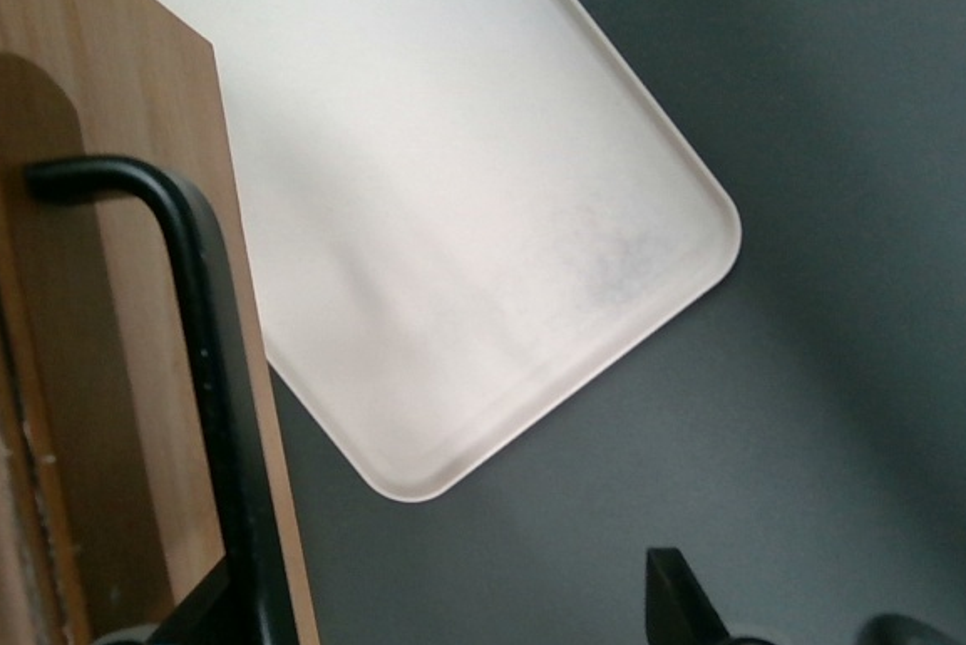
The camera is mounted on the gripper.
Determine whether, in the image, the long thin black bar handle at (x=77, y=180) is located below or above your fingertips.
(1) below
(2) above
2
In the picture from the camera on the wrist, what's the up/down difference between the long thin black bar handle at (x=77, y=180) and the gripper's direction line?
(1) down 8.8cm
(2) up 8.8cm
2
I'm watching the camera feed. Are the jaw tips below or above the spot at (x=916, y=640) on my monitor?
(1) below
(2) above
2
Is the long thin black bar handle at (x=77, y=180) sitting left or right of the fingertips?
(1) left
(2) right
1
